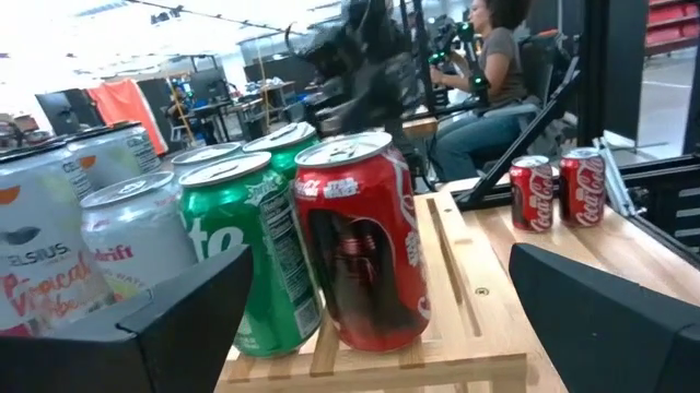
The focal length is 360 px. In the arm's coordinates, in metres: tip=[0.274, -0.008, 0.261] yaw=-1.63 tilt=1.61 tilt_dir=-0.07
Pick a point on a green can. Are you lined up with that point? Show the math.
Green can: pixel (236, 207)
Spot straight below the gripper: below the image
Gap right in the image: about -0.070 m
Gap up in the image: about 0.074 m
Image right, in the arm's axes = (cos(yaw), sin(yaw)) = (cos(-1.63), sin(-1.63)) = (-0.059, -0.998)
Image up, in the arm's axes = (-sin(yaw), cos(yaw)) = (0.998, -0.059)
Move = gap right * image right + gap up * image up = -0.070 * (-0.059, -0.998) + 0.074 * (0.998, -0.059) = (0.078, 0.065) m
New position = tip + move = (0.274, -0.008) + (0.078, 0.065) = (0.352, 0.057) m
Length of the move = sqrt(0.078^2 + 0.065^2) = 0.102 m
Lined up (within 0.02 m)? 0.102 >= 0.02, so no
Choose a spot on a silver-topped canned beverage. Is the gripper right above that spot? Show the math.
Silver-topped canned beverage: pixel (135, 235)
Spot straight below the gripper: below the image
Gap right in the image: about -0.134 m
Gap up in the image: about 0.081 m
Image right, in the arm's axes = (cos(yaw), sin(yaw)) = (cos(-1.63), sin(-1.63)) = (-0.059, -0.998)
Image up, in the arm's axes = (-sin(yaw), cos(yaw)) = (0.998, -0.059)
Move = gap right * image right + gap up * image up = -0.134 * (-0.059, -0.998) + 0.081 * (0.998, -0.059) = (0.089, 0.129) m
New position = tip + move = (0.274, -0.008) + (0.089, 0.129) = (0.363, 0.121) m
Length of the move = sqrt(0.089^2 + 0.129^2) = 0.157 m
Lined up (within 0.02 m)? 0.157 >= 0.02, so no
